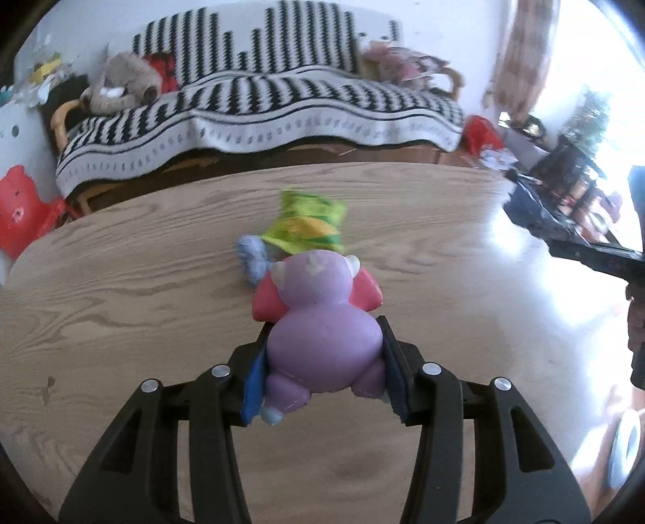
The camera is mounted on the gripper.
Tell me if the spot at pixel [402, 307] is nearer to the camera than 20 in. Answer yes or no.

yes

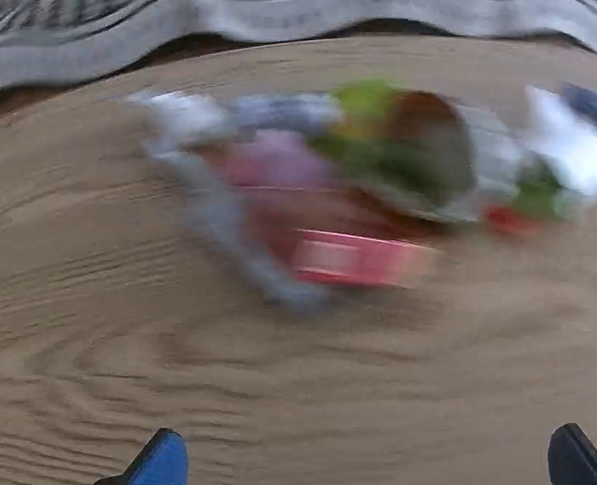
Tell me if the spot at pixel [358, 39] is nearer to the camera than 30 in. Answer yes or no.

yes

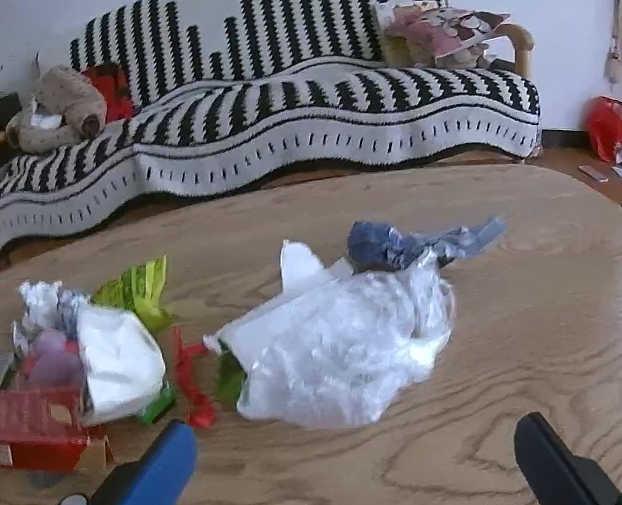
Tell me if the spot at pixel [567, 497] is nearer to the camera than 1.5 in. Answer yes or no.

no

